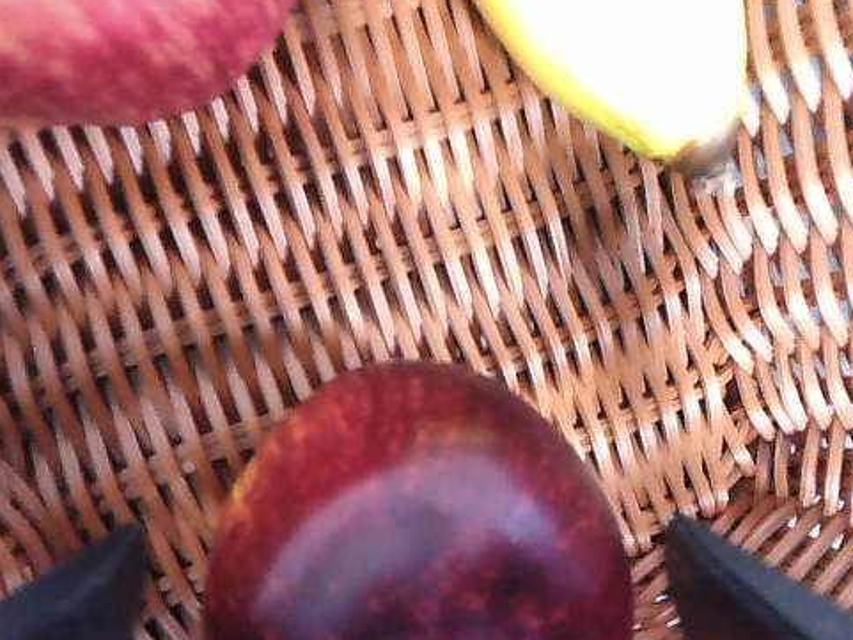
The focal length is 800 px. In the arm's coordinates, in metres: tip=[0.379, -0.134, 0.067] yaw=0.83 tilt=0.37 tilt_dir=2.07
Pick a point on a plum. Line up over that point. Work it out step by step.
Plum: at (421, 569)
Where the gripper would land: (415, 542)
Gap right in the image: about -0.002 m
Gap up in the image: about 0.004 m
Image right, in the arm's axes = (cos(yaw), sin(yaw)) = (cos(0.83), sin(0.83)) = (0.675, 0.738)
Image up, in the arm's axes = (-sin(yaw), cos(yaw)) = (-0.738, 0.675)
Move = gap right * image right + gap up * image up = -0.002 * (0.675, 0.738) + 0.004 * (-0.738, 0.675) = (-0.004, 0.001) m
Goal = tip + move = (0.379, -0.134) + (-0.004, 0.001) = (0.375, -0.133) m
Distance to move = sqrt((-0.004)^2 + 0.001^2) = 0.004 m
Lined up before the move (within 0.02 m)? 0.004 < 0.02, so yes
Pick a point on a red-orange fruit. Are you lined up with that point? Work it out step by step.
Red-orange fruit: at (48, 11)
Where the gripper would land: (415, 542)
Gap right in the image: about -0.042 m
Gap up in the image: about 0.066 m
Image right, in the arm's axes = (cos(yaw), sin(yaw)) = (cos(0.83), sin(0.83)) = (0.675, 0.738)
Image up, in the arm's axes = (-sin(yaw), cos(yaw)) = (-0.738, 0.675)
Move = gap right * image right + gap up * image up = -0.042 * (0.675, 0.738) + 0.066 * (-0.738, 0.675) = (-0.077, 0.014) m
Goal = tip + move = (0.379, -0.134) + (-0.077, 0.014) = (0.302, -0.120) m
Distance to move = sqrt((-0.077)^2 + 0.014^2) = 0.078 m
Lined up (within 0.02 m)? 0.078 >= 0.02, so no
